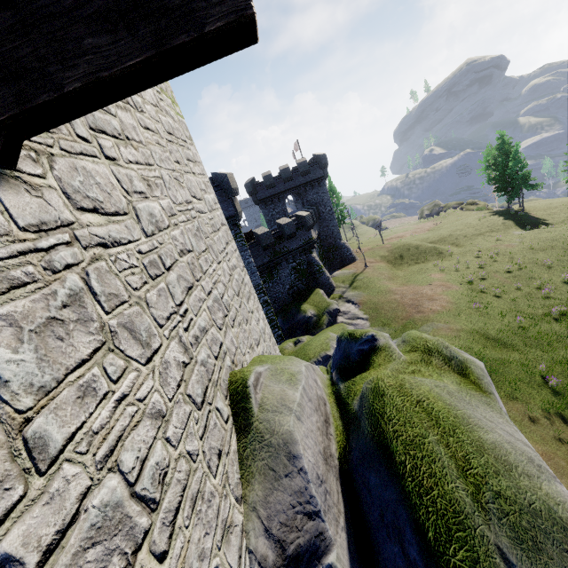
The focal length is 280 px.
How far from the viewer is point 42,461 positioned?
145 cm

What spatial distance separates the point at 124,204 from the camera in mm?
3080

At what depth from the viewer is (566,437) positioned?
46.2 ft

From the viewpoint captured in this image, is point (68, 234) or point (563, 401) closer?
point (68, 234)

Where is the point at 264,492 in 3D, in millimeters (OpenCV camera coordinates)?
(-249, 2591, 3535)

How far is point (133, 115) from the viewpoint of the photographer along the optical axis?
417 cm

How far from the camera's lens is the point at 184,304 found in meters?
3.66

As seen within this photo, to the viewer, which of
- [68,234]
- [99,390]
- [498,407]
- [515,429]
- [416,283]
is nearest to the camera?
[99,390]

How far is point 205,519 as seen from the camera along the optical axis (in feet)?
8.47

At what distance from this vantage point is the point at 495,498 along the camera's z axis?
3408 mm

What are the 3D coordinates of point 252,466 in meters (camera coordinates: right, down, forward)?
(-0.40, 2.33, 3.63)

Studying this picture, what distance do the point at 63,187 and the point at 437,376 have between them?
644 cm

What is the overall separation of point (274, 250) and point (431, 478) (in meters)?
28.4

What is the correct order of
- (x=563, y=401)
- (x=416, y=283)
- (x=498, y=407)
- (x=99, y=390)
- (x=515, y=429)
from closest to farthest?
(x=99, y=390) → (x=515, y=429) → (x=498, y=407) → (x=563, y=401) → (x=416, y=283)

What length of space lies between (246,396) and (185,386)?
49.0 inches

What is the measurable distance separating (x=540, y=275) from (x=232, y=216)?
97.1 ft

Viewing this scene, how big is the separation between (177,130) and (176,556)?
23.2 ft

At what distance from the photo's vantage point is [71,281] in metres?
2.02

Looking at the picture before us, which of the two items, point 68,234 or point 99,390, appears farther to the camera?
point 68,234

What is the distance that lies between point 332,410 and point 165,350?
4.11 meters

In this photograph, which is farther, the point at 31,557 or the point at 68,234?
the point at 68,234

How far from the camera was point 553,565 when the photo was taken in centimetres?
319

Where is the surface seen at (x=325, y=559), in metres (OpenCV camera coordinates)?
(0.52, 3.45, 3.55)
